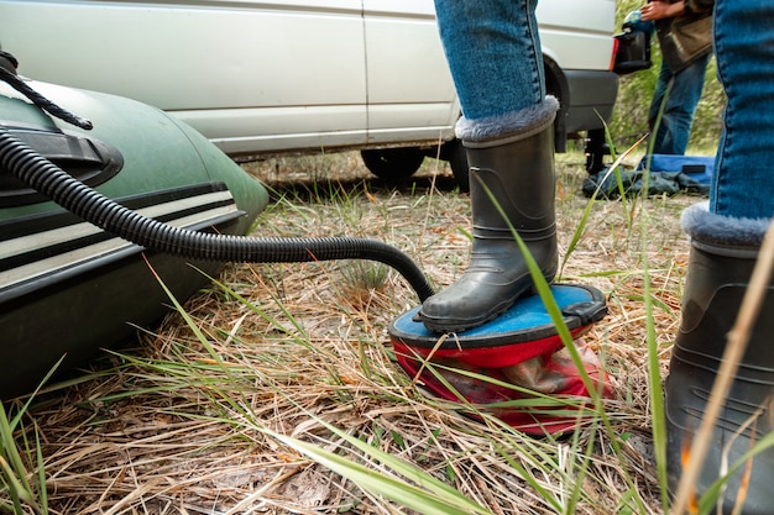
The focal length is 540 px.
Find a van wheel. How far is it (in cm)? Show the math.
Pixel: (392, 162)
Opposite edges: (362, 161), (421, 162)
Apparent span = sqrt((421 - 362)**2 + (162 - 161)**2) = 59 px
Real span ~ 26.4 cm
Depth = focal length * real span / apparent span = 540 * 26.4 / 59 = 241.6 cm
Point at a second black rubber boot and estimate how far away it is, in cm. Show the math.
Pixel: (493, 235)
Opposite edges: (464, 329), (550, 119)
Apparent span = sqrt((550 - 464)**2 + (329 - 119)**2) = 227 px
Real span ~ 32.9 cm
Depth = focal length * real span / apparent span = 540 * 32.9 / 227 = 78.3 cm
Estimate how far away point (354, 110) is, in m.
1.68
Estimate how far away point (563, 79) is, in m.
1.83
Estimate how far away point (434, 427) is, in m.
0.74
